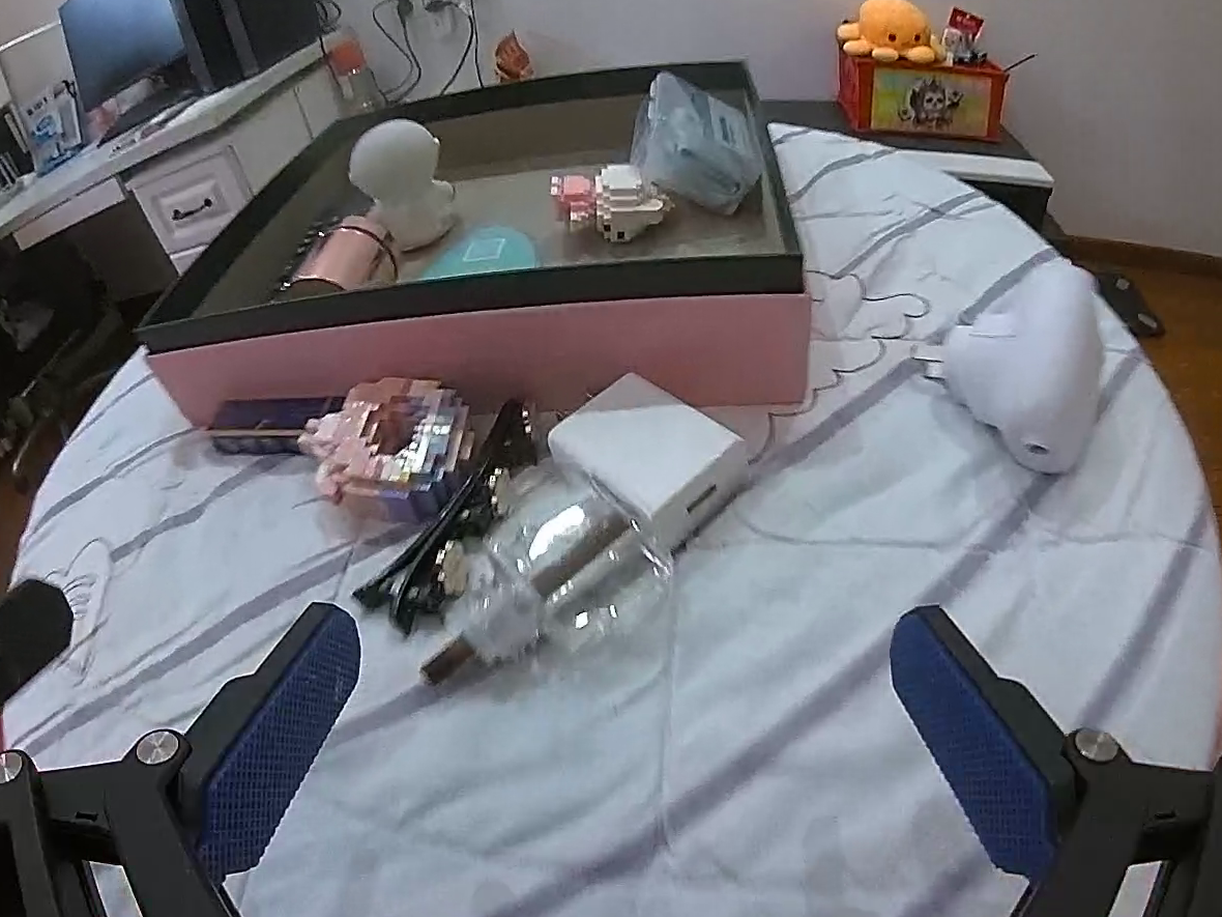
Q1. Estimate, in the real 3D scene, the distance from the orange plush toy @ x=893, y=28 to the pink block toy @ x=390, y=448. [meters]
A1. approx 1.214 meters

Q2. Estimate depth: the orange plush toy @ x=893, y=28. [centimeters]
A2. That's 94.8 centimeters.

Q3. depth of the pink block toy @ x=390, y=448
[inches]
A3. Its depth is about 8.2 inches.

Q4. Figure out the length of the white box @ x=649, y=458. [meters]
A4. About 0.054 meters, I think.

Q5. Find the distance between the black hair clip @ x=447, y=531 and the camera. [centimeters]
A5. I'd estimate 19.4 centimeters.

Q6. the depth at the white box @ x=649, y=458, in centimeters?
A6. Its depth is about 18.8 centimeters.

